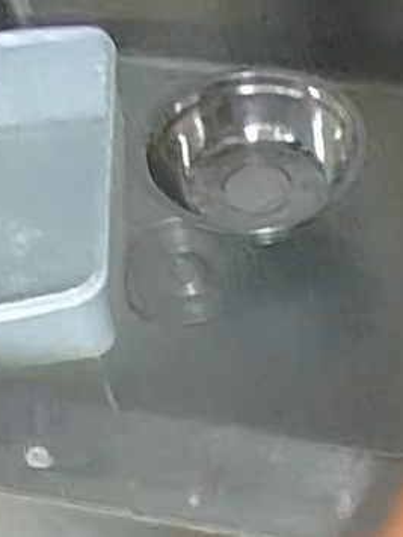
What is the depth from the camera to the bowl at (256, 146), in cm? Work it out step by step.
Opposite edges: (146, 152), (363, 152)
True size parallel to the image plane: about 18.2 cm
Apparent size = 363 - 146 = 217 px
Focal length: about 970 px
Distance from the camera = focal length * true size / apparent size = 970 * 18.2 / 217 = 81.4 cm
